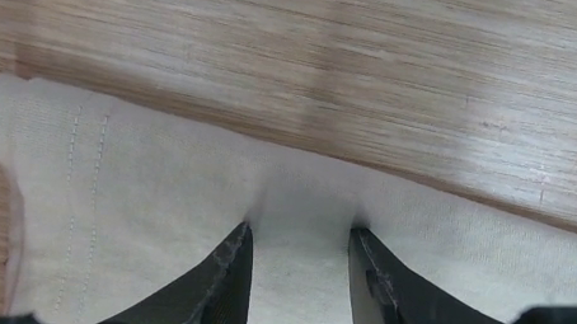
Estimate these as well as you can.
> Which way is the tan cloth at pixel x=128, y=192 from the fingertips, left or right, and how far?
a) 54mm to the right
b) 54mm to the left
b) 54mm to the left
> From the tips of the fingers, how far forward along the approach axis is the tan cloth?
13mm.
